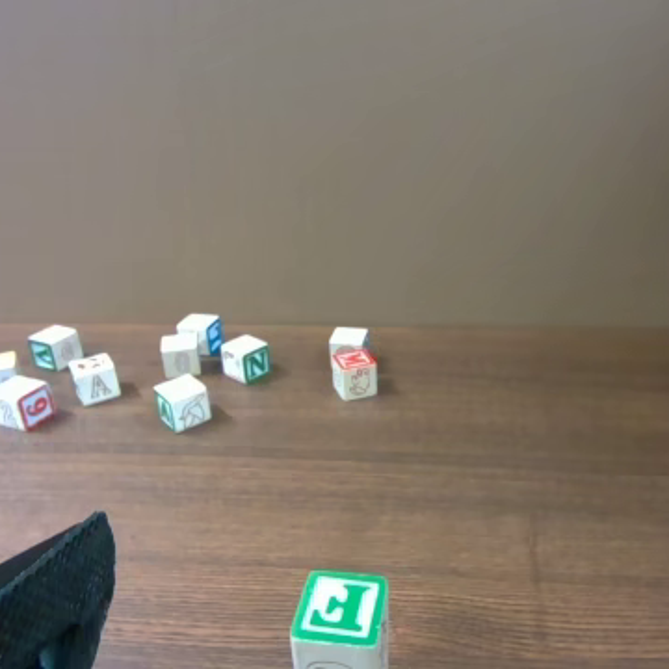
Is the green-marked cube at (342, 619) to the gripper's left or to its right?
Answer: Left
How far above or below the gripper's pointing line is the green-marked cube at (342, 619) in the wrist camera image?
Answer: Down 0.102 m
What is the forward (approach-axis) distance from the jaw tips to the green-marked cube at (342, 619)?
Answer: 0.074 m
